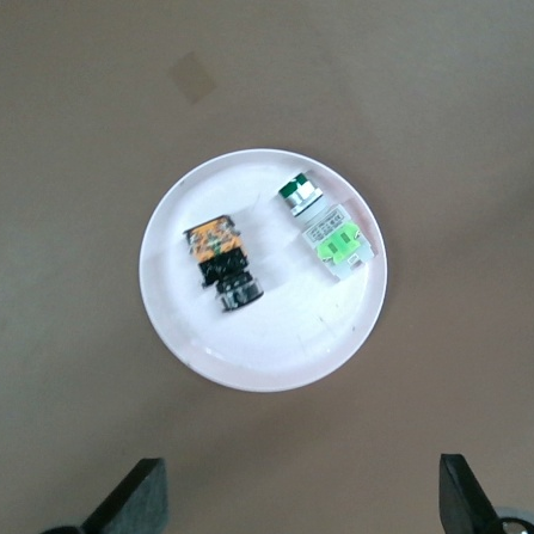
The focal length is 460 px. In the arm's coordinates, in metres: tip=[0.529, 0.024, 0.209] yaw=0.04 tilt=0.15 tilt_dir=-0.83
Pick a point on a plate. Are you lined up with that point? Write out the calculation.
Plate: pixel (298, 333)
Spot straight below the gripper: (295, 316)
Offset right in the image ≈ 0.001 m
Offset up in the image ≈ -0.015 m
Image right, in the arm's axes = (cos(yaw), sin(yaw)) = (cos(0.04), sin(0.04)) = (0.999, 0.040)
Image up, in the arm's axes = (-sin(yaw), cos(yaw)) = (-0.040, 0.999)
Move = offset right × image right + offset up × image up = 0.001 × (0.999, 0.040) + (-0.015) × (-0.040, 0.999) = (0.002, -0.015) m
Target = tip + move = (0.529, 0.024) + (0.002, -0.015) = (0.531, 0.009) m
Length of the move = √(0.002² + (-0.015)²) = 0.015 m
Lined up (within 0.02 m)? 0.015 < 0.02, so yes
